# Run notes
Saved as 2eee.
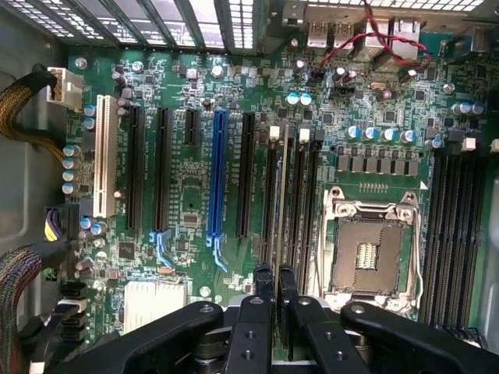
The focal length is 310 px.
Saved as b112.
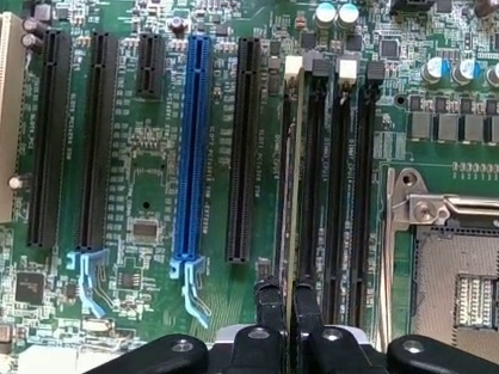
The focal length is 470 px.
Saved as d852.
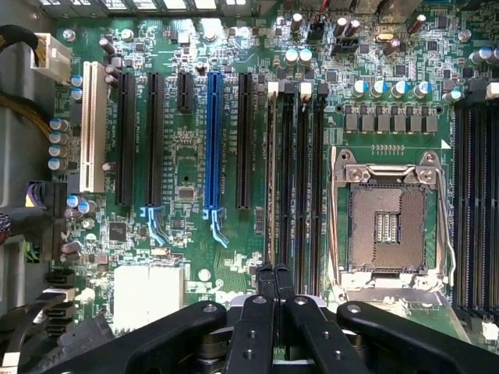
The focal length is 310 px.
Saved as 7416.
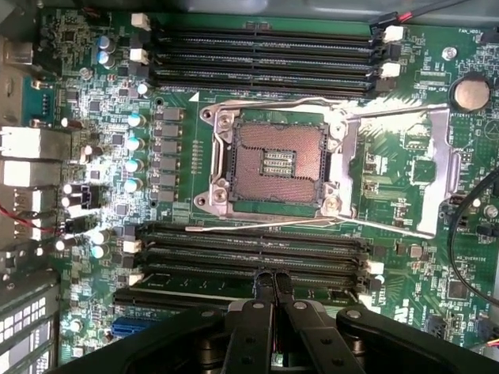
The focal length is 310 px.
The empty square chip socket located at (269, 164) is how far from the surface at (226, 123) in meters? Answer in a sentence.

The segment joining the surface at (226, 123) and the empty square chip socket located at (269, 164) has a length of 0.038 meters.

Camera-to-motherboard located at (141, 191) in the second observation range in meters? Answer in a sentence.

Relative to the camera, the motherboard located at (141, 191) in the second observation sits at a depth of 0.199 meters.

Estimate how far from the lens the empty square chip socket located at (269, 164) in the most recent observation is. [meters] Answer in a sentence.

The camera is separated from the empty square chip socket located at (269, 164) in the most recent observation by 0.201 meters.

